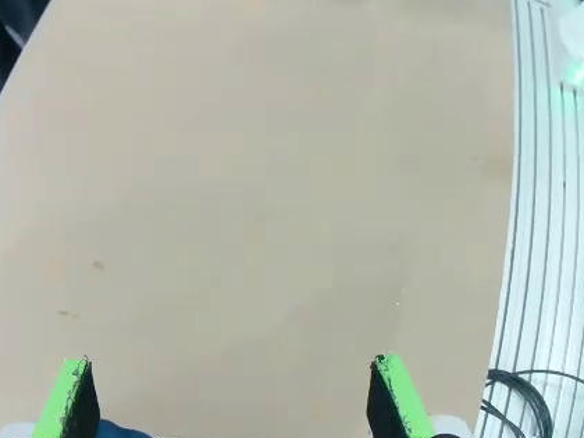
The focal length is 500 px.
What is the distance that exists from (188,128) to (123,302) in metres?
0.196

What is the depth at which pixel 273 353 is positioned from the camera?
465 millimetres

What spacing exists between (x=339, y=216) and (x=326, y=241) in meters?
0.031

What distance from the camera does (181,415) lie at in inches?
17.05

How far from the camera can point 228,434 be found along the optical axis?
435 millimetres

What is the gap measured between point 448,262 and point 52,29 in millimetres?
538

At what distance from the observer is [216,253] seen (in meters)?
0.488

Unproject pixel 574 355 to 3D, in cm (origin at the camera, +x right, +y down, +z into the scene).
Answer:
(41.5, 18.7, 63.6)

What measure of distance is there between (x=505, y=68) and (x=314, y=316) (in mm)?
432

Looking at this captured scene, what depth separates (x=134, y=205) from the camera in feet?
1.608

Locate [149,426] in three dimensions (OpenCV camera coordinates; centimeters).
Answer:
(-12.9, 19.1, 42.4)

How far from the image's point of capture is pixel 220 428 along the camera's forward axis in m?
0.435

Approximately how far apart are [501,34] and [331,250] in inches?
16.76

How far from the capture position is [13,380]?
1.360 ft

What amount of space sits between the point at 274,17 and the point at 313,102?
0.428 ft

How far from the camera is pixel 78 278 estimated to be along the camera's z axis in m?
0.457

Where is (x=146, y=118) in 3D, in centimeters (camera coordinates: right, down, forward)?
(-15.5, -11.0, 52.3)

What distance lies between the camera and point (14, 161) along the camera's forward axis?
0.484m
